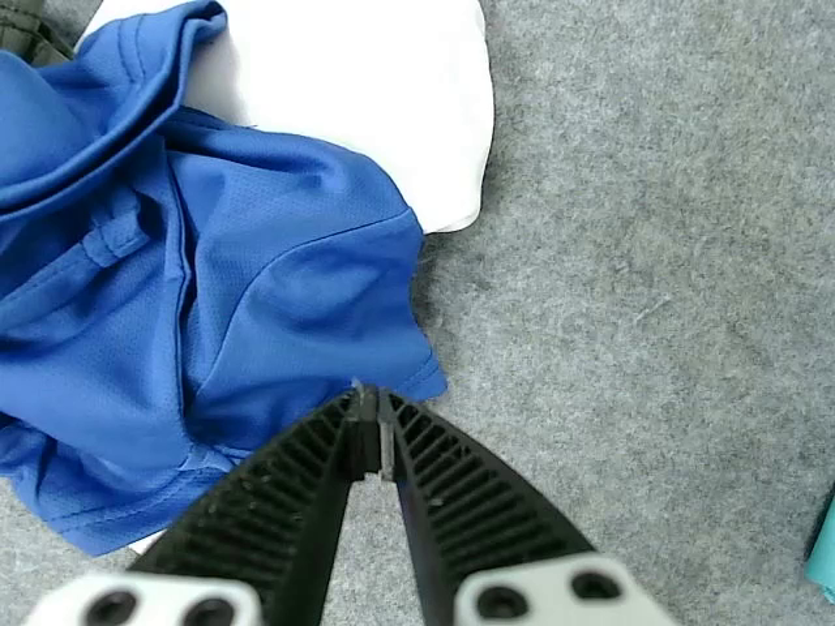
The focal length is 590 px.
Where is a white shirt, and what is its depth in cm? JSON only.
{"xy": [354, 78], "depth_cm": 20.9}
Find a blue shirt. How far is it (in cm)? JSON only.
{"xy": [197, 300], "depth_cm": 18.2}
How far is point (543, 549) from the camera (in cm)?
8.3
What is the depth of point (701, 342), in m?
0.269
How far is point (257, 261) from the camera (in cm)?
19.0
